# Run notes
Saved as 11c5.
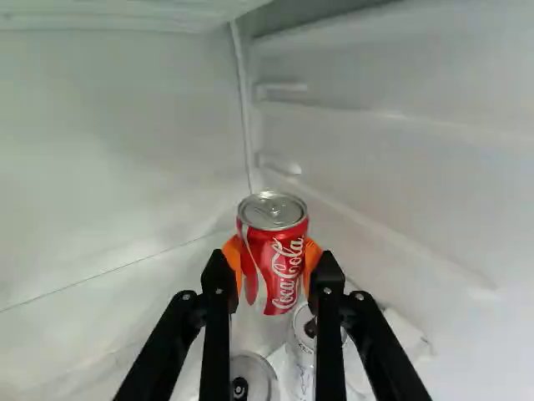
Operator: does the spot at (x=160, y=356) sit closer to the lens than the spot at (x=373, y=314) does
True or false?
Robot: True.
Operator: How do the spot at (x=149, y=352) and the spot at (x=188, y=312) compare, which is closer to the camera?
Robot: The spot at (x=149, y=352).
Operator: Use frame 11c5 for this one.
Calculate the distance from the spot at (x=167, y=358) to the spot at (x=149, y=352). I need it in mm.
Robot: 9 mm.
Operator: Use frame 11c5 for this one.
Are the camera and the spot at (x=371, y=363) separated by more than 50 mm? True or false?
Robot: True.
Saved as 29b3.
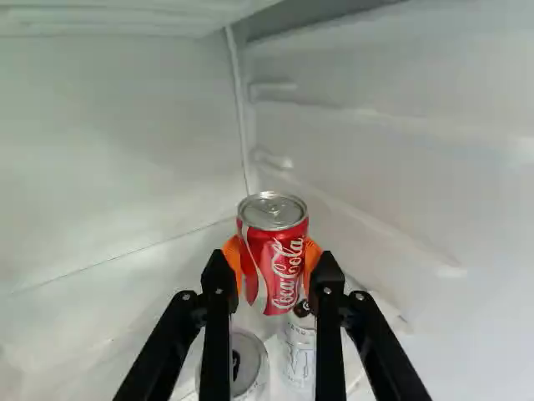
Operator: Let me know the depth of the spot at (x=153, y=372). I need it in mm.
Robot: 84 mm.
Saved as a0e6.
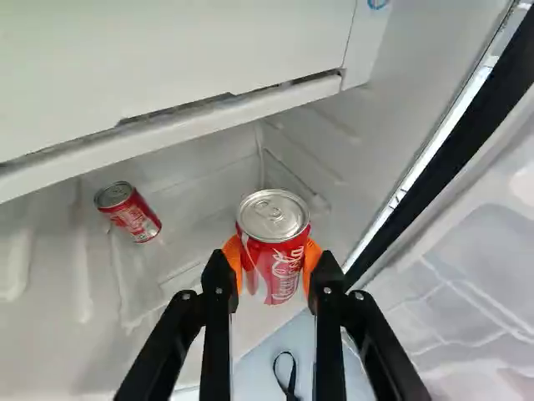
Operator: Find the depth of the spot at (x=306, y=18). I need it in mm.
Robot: 147 mm.
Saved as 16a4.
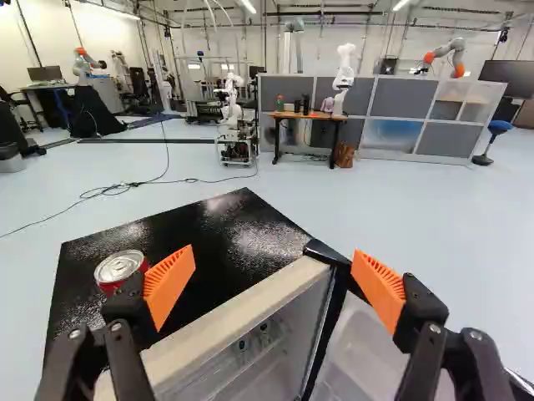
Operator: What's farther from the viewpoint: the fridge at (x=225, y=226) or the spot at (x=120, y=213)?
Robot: The spot at (x=120, y=213).
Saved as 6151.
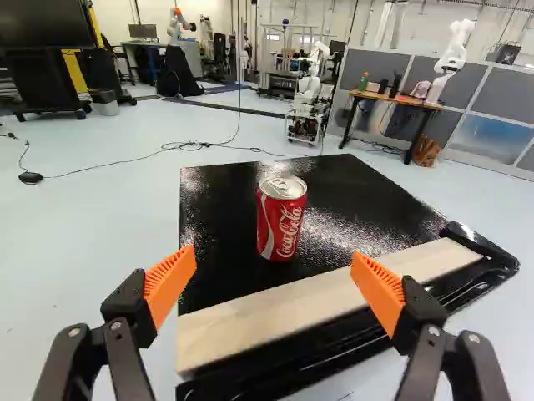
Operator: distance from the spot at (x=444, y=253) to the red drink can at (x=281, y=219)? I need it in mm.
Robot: 264 mm.
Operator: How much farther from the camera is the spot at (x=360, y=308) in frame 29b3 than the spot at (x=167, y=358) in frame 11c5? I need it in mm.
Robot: 25 mm.
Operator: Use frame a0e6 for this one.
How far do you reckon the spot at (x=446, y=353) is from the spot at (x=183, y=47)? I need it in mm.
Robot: 459 mm.
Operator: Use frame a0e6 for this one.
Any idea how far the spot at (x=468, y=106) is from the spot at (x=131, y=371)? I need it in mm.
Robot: 308 mm.
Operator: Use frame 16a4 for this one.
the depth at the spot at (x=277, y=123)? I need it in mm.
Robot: 3032 mm.
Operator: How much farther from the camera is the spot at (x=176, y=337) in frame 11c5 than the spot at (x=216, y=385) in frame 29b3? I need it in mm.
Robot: 22 mm.
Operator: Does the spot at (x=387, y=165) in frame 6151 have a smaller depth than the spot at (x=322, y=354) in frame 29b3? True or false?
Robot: False.
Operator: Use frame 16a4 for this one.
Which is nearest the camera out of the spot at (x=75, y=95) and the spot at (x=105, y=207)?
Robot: The spot at (x=105, y=207).
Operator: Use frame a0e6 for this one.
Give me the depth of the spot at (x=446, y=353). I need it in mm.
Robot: 279 mm.
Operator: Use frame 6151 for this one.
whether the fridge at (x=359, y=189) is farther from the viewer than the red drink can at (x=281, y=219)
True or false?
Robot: True.
